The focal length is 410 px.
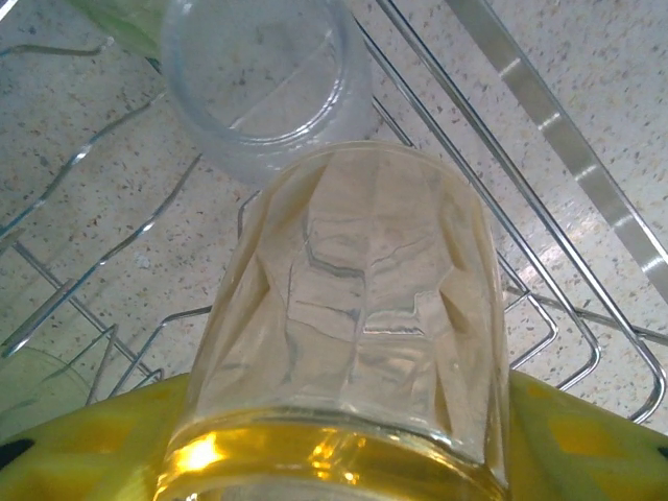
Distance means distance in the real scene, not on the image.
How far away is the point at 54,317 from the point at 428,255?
0.756ft

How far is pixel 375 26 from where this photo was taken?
0.644 feet

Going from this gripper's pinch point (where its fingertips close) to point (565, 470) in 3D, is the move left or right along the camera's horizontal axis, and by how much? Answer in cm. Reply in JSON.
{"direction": "right", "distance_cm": 3.4}

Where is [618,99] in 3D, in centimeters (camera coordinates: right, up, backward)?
(14.4, 7.6, -20.3)

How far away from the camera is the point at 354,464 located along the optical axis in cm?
5.8

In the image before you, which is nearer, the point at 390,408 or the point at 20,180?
the point at 390,408

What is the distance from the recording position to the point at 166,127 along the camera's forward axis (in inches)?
8.12

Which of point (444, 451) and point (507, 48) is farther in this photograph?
point (507, 48)

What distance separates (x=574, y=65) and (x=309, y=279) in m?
0.198

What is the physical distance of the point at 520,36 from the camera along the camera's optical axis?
0.646 feet

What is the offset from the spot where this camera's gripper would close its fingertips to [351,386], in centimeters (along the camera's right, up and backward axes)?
(0.1, 1.2, 2.8)

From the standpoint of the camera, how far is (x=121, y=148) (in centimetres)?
20.8

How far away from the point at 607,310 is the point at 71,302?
0.296 metres

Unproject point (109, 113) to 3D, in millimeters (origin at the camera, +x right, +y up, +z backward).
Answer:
(-114, 69, -205)

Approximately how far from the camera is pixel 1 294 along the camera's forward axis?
22.5 centimetres

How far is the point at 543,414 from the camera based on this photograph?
71 millimetres

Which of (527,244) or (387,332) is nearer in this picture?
(387,332)

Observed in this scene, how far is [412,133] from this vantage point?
0.678ft

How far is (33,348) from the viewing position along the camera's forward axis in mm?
231

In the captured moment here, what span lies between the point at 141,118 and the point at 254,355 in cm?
18.0

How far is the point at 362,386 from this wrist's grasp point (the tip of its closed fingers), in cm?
3.1

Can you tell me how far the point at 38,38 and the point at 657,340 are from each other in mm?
359

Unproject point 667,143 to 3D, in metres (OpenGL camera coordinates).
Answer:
(0.172, 0.055, -0.207)

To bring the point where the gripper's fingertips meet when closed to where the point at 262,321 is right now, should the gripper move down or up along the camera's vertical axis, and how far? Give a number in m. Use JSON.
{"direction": "up", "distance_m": 0.021}

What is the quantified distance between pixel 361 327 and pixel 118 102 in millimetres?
194
